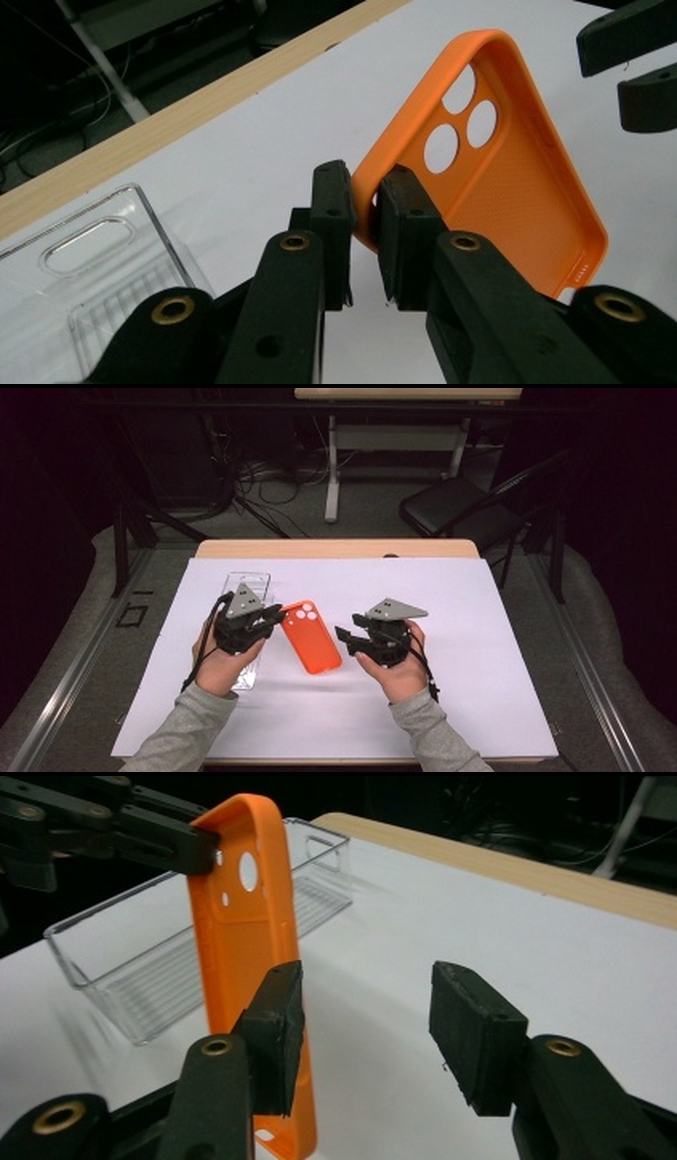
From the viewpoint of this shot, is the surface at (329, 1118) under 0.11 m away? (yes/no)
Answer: No
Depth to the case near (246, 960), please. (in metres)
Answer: 0.167 m
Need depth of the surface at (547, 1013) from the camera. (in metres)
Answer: 0.257 m
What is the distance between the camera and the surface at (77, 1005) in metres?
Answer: 0.312 m
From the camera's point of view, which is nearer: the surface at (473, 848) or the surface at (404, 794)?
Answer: The surface at (473, 848)
